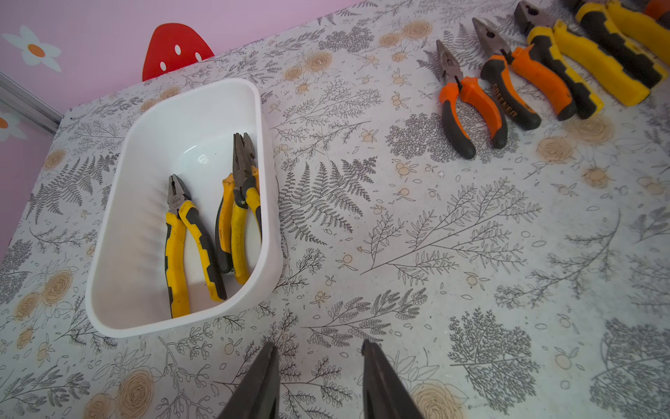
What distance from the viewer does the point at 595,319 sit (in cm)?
16.6

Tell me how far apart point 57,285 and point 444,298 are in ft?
1.44

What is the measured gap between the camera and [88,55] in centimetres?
39.6

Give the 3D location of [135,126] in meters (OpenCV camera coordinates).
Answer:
(-0.216, -0.095, 0.264)

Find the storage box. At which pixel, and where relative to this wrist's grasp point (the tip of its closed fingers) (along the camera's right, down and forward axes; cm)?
[120,218], offset (-20.4, -5.0, 13.6)

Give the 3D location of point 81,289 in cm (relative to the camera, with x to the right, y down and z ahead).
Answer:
(-29.2, 8.0, 27.8)

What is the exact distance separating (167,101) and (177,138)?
1.61 inches

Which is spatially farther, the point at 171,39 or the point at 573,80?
the point at 171,39

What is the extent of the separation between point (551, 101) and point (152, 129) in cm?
43.3

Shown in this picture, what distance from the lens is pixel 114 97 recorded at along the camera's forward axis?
0.44 meters

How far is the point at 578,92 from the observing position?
22.5 cm

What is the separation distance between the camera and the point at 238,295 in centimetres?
16.5

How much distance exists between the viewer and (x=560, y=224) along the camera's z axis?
0.19 meters

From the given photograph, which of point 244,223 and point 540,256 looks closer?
point 540,256

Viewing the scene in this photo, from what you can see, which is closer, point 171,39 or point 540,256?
point 540,256

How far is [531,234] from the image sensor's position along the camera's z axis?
19.5cm

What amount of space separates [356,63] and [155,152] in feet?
0.92

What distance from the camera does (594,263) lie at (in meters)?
0.18
